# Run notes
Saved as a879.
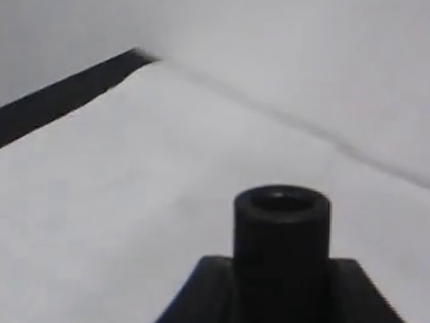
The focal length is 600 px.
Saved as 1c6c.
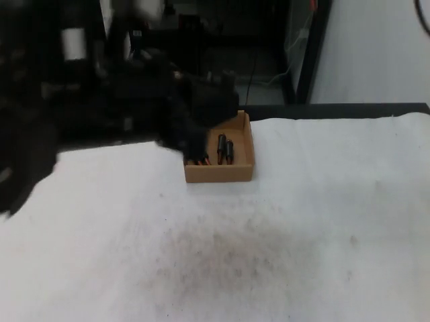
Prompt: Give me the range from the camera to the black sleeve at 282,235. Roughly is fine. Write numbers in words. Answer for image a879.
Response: ninety-nine millimetres

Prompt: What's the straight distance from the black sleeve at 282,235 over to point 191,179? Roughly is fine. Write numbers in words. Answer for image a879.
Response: five hundred fourteen millimetres

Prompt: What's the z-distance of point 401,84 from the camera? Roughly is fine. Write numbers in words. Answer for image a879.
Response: five hundred ninety-seven millimetres

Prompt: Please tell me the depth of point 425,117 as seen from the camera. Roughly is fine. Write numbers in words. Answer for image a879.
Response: five hundred ninety-eight millimetres

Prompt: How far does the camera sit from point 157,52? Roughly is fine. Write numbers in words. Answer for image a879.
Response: seven hundred fifty-six millimetres

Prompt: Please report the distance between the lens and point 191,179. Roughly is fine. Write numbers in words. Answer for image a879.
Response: six hundred twelve millimetres

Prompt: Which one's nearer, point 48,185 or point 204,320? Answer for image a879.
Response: point 204,320

